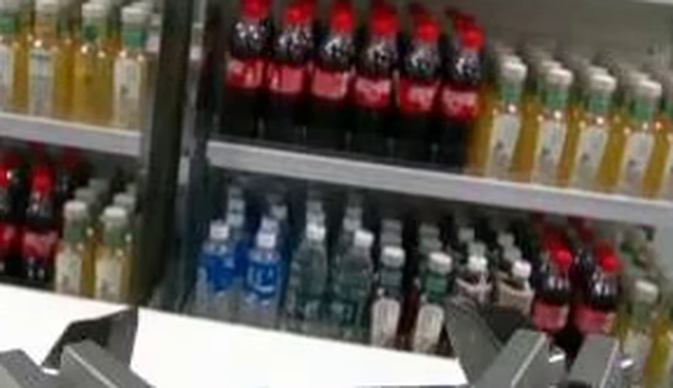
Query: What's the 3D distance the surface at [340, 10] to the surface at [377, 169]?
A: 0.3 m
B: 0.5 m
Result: A
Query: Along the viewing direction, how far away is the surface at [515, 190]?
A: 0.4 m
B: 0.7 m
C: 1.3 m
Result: C
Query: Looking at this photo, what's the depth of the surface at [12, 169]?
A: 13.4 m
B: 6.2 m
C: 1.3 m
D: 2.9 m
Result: C
